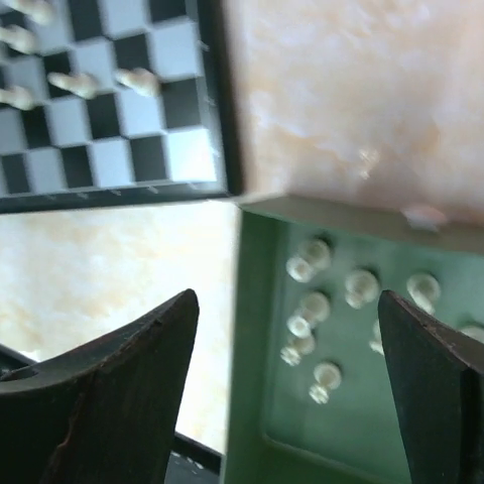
- By how much, and which way, is the chessboard at (120,146) off to the side of the gripper?
(1) left by 0.118 meters (2) right by 0.118 meters
- (1) left by 0.118 meters
- How far should I advance the hand so its fingertips are level with the chessboard at (120,146)?
(1) 0.146 meters (2) 0.093 meters
- (1) 0.146 meters
